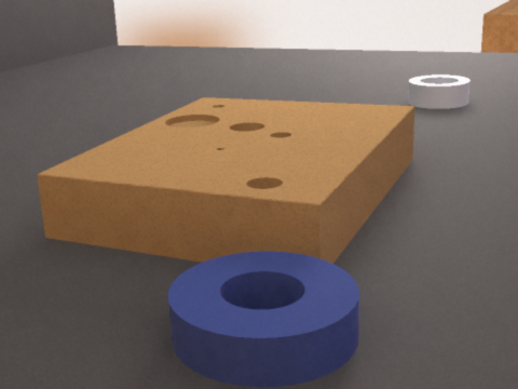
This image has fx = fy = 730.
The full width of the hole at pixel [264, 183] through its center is 1.7cm.
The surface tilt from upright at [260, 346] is 0 degrees.
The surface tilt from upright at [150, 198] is 0 degrees.
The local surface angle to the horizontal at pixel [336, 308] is 0 degrees.
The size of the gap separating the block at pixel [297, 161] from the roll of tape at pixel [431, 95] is 14.9cm.
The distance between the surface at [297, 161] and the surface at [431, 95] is 28.6cm.
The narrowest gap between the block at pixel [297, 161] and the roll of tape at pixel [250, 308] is 1.6cm.
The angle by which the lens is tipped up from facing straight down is 71 degrees.
